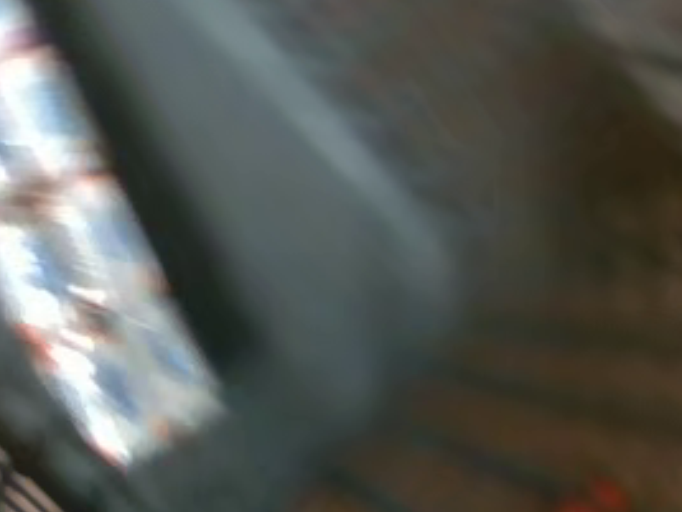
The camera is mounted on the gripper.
| pixel (484, 276) camera distance | 0.428 metres. |
| pixel (248, 115) distance to camera | 0.399 metres. |
| pixel (334, 57) depth (from camera) | 0.414 metres. |
| measured distance pixel (400, 77) to pixel (385, 57) | 0.013 metres. |
